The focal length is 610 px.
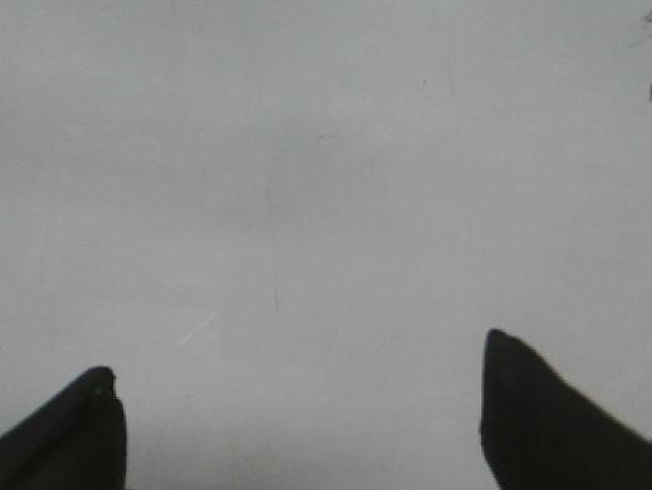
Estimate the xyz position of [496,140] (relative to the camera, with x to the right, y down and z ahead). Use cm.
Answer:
(8.5, -5.2, 30.7)

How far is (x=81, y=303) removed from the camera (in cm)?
33.7

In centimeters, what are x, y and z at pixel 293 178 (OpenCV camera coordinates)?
(-1.7, -3.4, 31.0)

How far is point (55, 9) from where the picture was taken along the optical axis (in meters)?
0.271

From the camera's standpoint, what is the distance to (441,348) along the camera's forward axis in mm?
354

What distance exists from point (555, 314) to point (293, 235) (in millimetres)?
156

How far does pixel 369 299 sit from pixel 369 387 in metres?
0.058

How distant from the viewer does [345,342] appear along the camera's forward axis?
1.148ft

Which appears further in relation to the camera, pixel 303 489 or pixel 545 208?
pixel 303 489

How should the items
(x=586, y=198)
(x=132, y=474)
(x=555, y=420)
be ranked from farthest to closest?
1. (x=132, y=474)
2. (x=586, y=198)
3. (x=555, y=420)

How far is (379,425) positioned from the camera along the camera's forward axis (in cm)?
37.4

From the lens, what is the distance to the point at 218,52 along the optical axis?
28.2cm

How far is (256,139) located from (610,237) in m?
0.195

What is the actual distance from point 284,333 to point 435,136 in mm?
137

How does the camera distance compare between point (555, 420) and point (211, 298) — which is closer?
point (555, 420)

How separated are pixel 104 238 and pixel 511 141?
21.6 centimetres

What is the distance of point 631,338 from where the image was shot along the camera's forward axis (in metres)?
0.361

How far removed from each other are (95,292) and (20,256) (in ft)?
0.141

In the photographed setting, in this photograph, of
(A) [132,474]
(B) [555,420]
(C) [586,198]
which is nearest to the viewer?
(B) [555,420]

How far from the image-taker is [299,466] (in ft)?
1.269

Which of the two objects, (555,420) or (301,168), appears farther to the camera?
(301,168)

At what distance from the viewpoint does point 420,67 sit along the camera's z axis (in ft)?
0.949

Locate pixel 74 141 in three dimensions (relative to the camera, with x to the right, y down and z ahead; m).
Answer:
(-0.124, -0.051, 0.298)
